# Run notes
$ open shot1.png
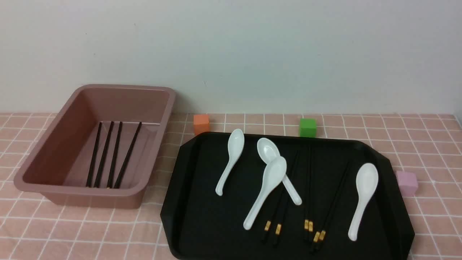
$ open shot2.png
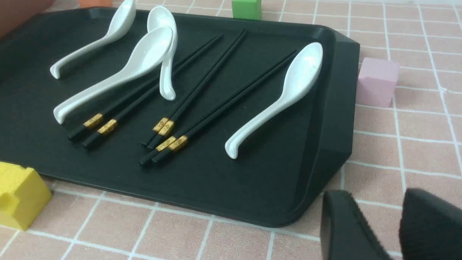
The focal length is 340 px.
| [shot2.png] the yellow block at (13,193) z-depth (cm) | 24.5 |
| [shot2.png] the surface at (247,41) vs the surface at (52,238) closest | surface at (52,238) |
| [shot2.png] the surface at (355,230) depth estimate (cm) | 8.7 |
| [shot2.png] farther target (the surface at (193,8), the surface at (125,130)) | surface at (193,8) |
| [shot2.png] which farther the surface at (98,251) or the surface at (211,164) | surface at (211,164) |
